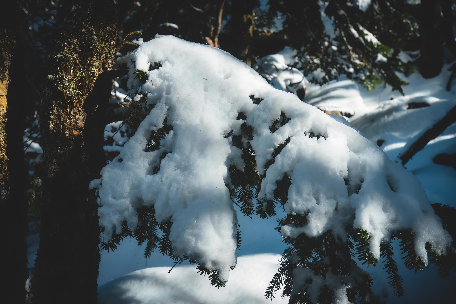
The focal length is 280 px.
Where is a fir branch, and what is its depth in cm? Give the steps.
Location: (391, 268)
Edges: (383, 242), (400, 297)
Span in the image = sqrt((400 - 383)**2 + (297 - 242)**2) = 58 px
Real span ~ 13.7 cm
Distance from the camera = focal length * real span / span in the image = 280 * 13.7 / 58 = 66.1 cm
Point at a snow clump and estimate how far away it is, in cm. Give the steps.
Location: (211, 150)
Edges: (137, 131), (446, 232)
Span in the image = sqrt((446 - 137)**2 + (232 - 131)**2) = 325 px
Real span ~ 79.6 cm
Distance from the camera = focal length * real span / span in the image = 280 * 79.6 / 325 = 68.6 cm
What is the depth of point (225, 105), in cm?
76.3
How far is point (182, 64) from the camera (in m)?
0.82
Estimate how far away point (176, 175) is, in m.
0.68
